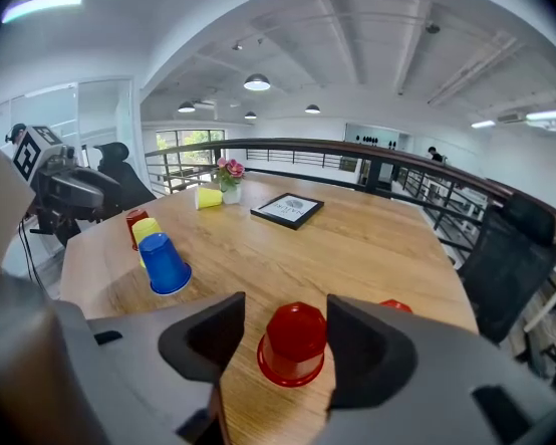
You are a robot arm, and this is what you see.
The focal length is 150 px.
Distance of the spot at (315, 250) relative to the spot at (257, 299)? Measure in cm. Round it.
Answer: 15 cm.
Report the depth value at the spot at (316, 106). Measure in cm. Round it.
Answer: 412 cm.
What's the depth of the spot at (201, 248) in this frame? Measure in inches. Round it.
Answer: 12 in.
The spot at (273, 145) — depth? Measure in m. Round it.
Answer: 0.93 m.
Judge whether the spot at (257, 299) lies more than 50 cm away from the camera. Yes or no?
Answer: No.
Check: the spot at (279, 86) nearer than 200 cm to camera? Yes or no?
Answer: No.
